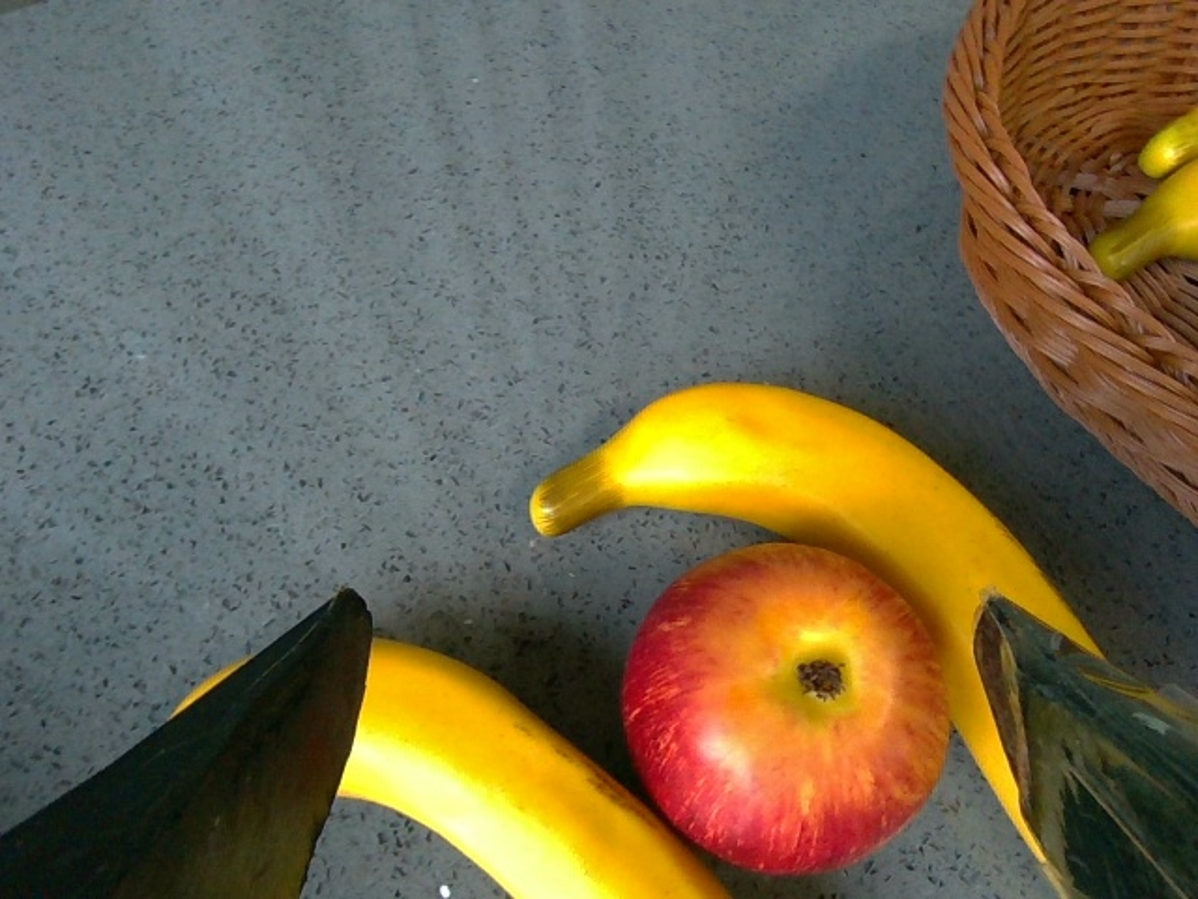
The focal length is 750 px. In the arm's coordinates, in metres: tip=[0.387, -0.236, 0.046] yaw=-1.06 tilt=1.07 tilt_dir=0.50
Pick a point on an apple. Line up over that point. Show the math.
Apple: pixel (783, 697)
Where the gripper would land: (620, 739)
Gap right in the picture ≈ 0.031 m
Gap up in the picture ≈ 0.003 m
Picture right, in the arm's axes = (cos(yaw), sin(yaw)) = (cos(-1.06), sin(-1.06)) = (0.489, -0.872)
Picture up, in the arm's axes = (-sin(yaw), cos(yaw)) = (0.872, 0.489)
Move = gap right · picture right + gap up · picture up = 0.031 · (0.489, -0.872) + 0.003 · (0.872, 0.489) = (0.018, -0.026) m
Target = tip + move = (0.387, -0.236) + (0.018, -0.026) = (0.405, -0.262) m
Length of the move = √(0.018² + (-0.026)²) = 0.032 m
Lined up to begin with (within 0.02 m)? 0.032 ≥ 0.02, so no
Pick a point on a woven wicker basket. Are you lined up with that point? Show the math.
Woven wicker basket: pixel (1058, 88)
Where the gripper would land: (620, 739)
Gap right in the picture ≈ 0.169 m
Gap up in the picture ≈ 0.238 m
Picture right, in the arm's axes = (cos(yaw), sin(yaw)) = (cos(-1.06), sin(-1.06)) = (0.489, -0.872)
Picture up, in the arm's axes = (-sin(yaw), cos(yaw)) = (0.872, 0.489)
Move = gap right · picture right + gap up · picture up = 0.169 · (0.489, -0.872) + 0.238 · (0.872, 0.489) = (0.290, -0.031) m
Target = tip + move = (0.387, -0.236) + (0.290, -0.031) = (0.677, -0.267) m
Length of the move = √(0.290² + (-0.031)²) = 0.292 m
Lined up (within 0.02 m)? 0.292 ≥ 0.02, so no
